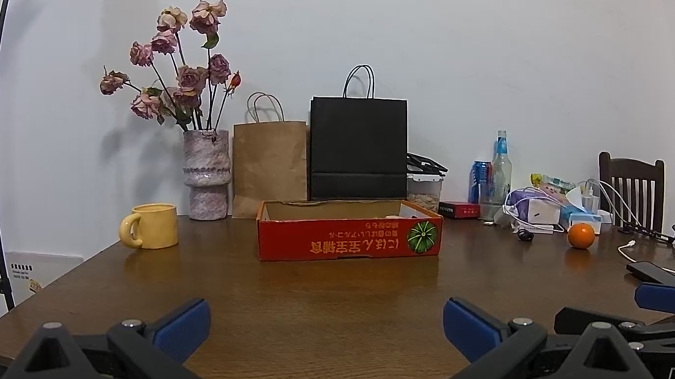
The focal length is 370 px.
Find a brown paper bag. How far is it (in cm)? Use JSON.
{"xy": [270, 167], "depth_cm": 97.2}
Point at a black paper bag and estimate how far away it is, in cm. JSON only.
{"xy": [358, 148], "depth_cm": 93.8}
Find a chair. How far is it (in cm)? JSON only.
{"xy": [631, 182], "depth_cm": 102.5}
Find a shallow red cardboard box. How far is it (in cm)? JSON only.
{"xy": [350, 237], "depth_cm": 61.7}
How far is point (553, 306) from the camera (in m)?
0.40
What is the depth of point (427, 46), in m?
1.01
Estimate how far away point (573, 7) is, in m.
1.00
